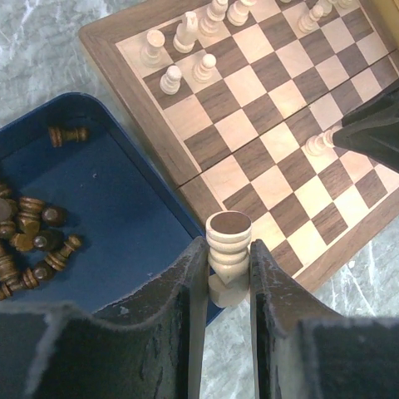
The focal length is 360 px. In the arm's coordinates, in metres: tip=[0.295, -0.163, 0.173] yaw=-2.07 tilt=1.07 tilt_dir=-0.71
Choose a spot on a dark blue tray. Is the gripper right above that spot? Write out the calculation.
Dark blue tray: pixel (109, 182)
Spot straight below the gripper: (168, 248)
Offset right in the image ≈ -0.050 m
Offset up in the image ≈ 0.051 m
Image right, in the arm's axes = (cos(yaw), sin(yaw)) = (cos(-2.07), sin(-2.07)) = (-0.479, -0.878)
Image up, in the arm's axes = (-sin(yaw), cos(yaw)) = (0.878, -0.479)
Move = offset right · image right + offset up · image up = -0.050 · (-0.479, -0.878) + 0.051 · (0.878, -0.479) = (0.069, 0.019) m
New position = tip + move = (0.295, -0.163) + (0.069, 0.019) = (0.364, -0.144) m
Distance to move = √(0.069² + 0.019²) = 0.072 m
Lined up (within 0.02 m)? 0.072 ≥ 0.02, so no
